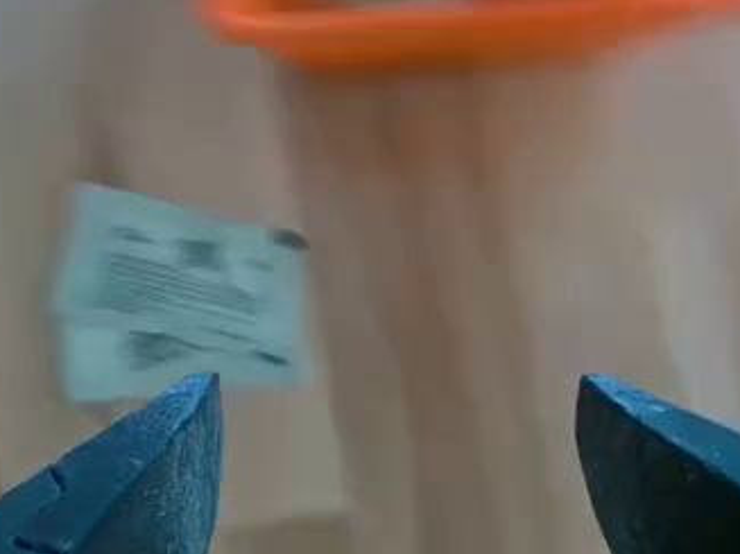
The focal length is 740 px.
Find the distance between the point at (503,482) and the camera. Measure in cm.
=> Approximately 18.5 cm.
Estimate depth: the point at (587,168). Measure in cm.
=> Approximately 19.1 cm.
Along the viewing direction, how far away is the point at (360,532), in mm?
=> Maybe 184 mm.
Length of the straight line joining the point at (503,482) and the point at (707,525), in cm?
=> They're about 11.1 cm apart.
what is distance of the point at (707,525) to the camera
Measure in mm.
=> Roughly 77 mm from the viewpoint.
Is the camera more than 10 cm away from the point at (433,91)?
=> yes
